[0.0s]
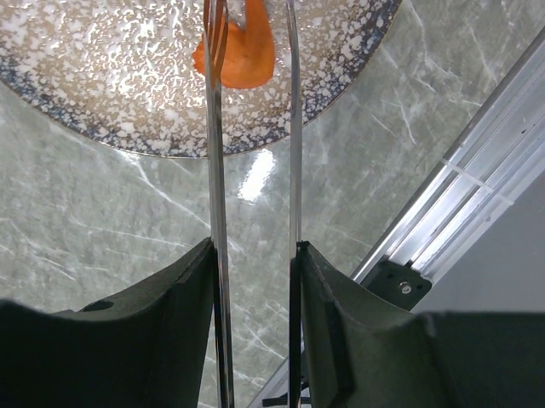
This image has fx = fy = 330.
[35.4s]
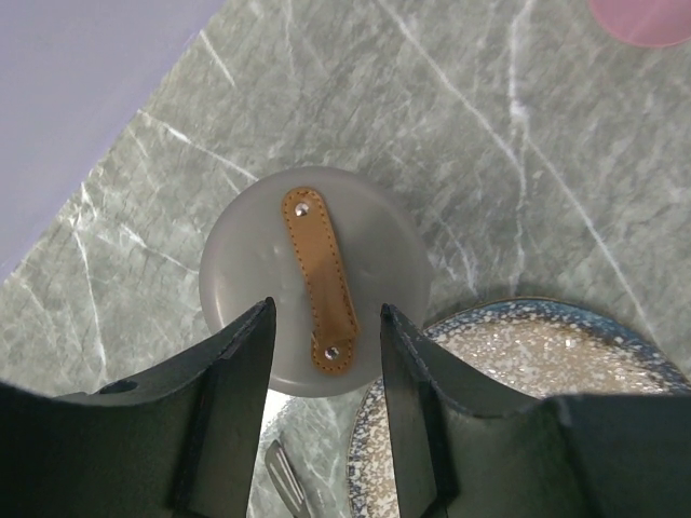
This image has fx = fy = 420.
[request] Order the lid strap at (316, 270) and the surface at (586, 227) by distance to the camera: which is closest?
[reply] The nearer to the camera, of the lid strap at (316, 270) and the surface at (586, 227), is the lid strap at (316, 270).
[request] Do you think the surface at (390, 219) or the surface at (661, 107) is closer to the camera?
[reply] In this photo, of the surface at (390, 219) and the surface at (661, 107), the one closer to the camera is the surface at (390, 219).
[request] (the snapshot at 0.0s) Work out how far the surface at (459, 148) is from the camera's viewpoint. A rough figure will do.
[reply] The camera sees the surface at (459, 148) at a depth of 0.28 metres.
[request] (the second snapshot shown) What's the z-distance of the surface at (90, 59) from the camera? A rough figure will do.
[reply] Looking through the camera, the surface at (90, 59) is about 0.32 metres away.
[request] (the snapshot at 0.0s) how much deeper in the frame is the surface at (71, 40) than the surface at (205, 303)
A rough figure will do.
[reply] From the camera, the surface at (71, 40) is more distant than the surface at (205, 303) by 0.09 metres.
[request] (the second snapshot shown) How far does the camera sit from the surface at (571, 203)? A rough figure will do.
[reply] The surface at (571, 203) is at a depth of 0.34 metres.
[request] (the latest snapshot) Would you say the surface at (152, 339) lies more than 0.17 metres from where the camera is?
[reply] yes
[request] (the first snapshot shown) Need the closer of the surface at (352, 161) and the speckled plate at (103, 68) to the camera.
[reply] Measured from the camera, the closer of the surface at (352, 161) and the speckled plate at (103, 68) is the speckled plate at (103, 68).
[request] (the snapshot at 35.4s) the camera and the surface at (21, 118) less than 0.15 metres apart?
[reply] no
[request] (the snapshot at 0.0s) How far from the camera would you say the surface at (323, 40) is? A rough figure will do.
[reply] Looking through the camera, the surface at (323, 40) is about 0.22 metres away.
